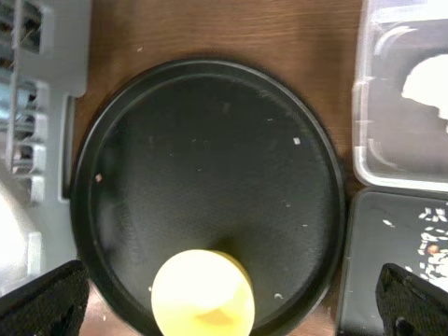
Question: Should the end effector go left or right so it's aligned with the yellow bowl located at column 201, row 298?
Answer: left

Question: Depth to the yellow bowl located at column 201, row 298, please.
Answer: approximately 377 mm

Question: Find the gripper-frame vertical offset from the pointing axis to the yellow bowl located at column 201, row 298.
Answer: down 235 mm

